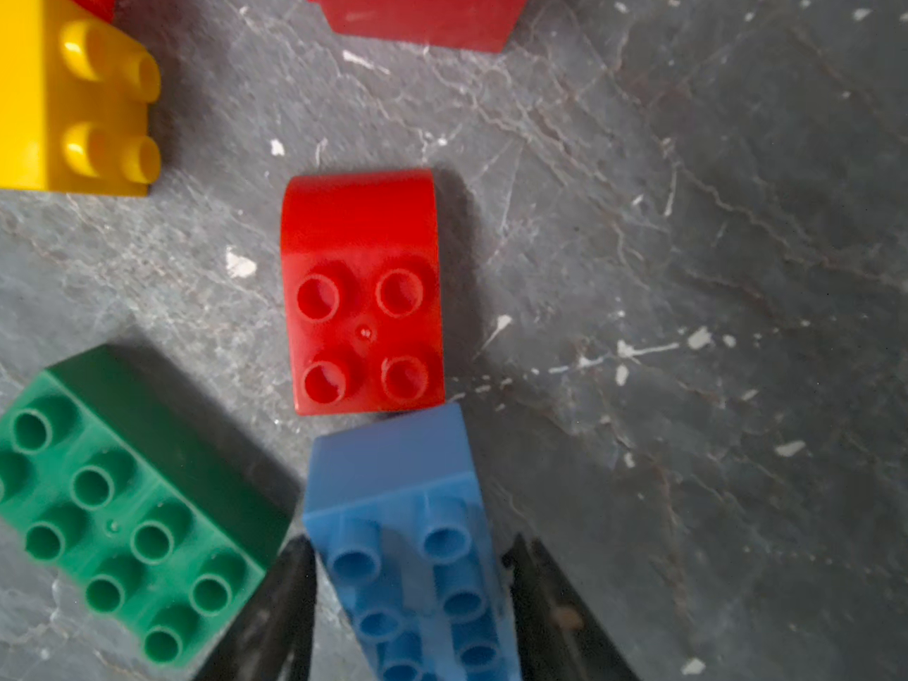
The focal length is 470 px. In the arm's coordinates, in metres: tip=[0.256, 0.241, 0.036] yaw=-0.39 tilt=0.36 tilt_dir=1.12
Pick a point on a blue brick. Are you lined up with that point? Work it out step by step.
Blue brick: pixel (405, 547)
Spot straight below the gripper: (423, 559)
Offset right in the image ≈ -0.003 m
Offset up in the image ≈ 0.008 m
Image right, in the arm's axes = (cos(yaw), sin(yaw)) = (cos(-0.39), sin(-0.39)) = (0.925, -0.380)
Image up, in the arm's axes = (-sin(yaw), cos(yaw)) = (0.380, 0.925)
Move = offset right × image right + offset up × image up = -0.003 × (0.925, -0.380) + 0.008 × (0.380, 0.925) = (0.000, 0.009) m
Goal = tip + move = (0.256, 0.241) + (0.000, 0.009) = (0.256, 0.250) m
Distance to move = √(0.000² + 0.009²) = 0.009 m
Lined up (within 0.02 m)? 0.009 < 0.02, so yes
